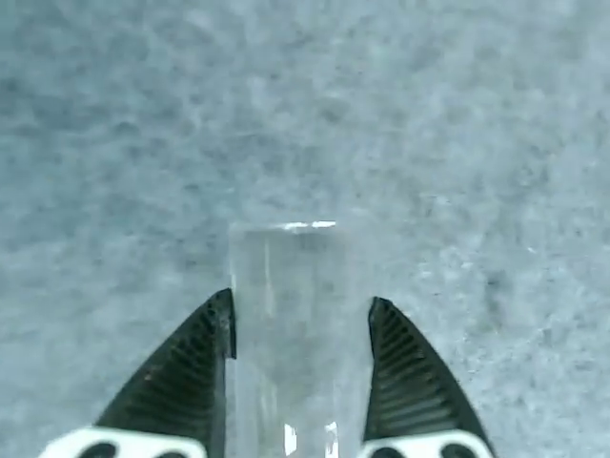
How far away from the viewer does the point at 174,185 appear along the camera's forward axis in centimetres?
13.4

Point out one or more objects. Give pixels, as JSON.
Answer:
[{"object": "clear topless bottle", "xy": [287, 259]}]

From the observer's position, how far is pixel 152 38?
0.12 m

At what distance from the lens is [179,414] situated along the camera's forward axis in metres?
0.08

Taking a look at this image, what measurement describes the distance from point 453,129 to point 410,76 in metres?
0.02

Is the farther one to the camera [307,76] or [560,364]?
[560,364]

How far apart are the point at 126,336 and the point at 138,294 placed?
15 mm

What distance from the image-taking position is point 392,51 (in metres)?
0.14

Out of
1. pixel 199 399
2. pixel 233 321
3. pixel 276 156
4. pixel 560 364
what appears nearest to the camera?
pixel 199 399

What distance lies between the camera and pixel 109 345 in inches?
5.60

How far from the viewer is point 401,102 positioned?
14.0 centimetres

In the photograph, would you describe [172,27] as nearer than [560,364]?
Yes

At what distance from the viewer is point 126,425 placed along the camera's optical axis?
0.08 m

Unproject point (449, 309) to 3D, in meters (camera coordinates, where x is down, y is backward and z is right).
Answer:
(0.029, -0.158, 0.049)

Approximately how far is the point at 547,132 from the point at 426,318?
0.08 m

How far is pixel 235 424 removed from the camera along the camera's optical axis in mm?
144

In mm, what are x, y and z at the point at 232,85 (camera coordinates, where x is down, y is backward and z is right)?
(-44, -131, -25)

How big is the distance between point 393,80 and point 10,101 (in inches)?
4.47
